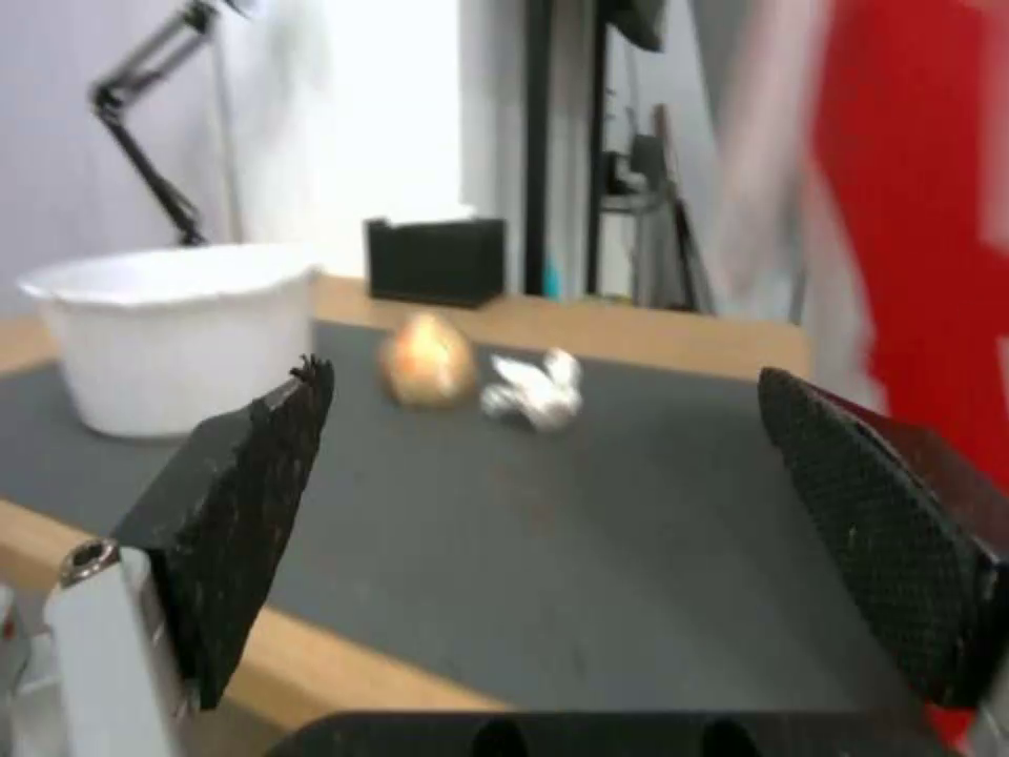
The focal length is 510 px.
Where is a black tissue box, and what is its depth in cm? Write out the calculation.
Location: (450, 261)
Opposite edges: (368, 263), (503, 263)
Apparent size = 503 − 368 = 135 px
True size ≈ 23.4 cm
Distance from the camera = focal length × true size / apparent size = 510 × 23.4 / 135 = 88.4 cm
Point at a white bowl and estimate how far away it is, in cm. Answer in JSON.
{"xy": [169, 334], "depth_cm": 38.0}
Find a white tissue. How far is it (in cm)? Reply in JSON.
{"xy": [544, 392], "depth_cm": 42.1}
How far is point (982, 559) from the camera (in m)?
0.069
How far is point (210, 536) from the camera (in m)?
0.078
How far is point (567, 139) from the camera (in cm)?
133.6
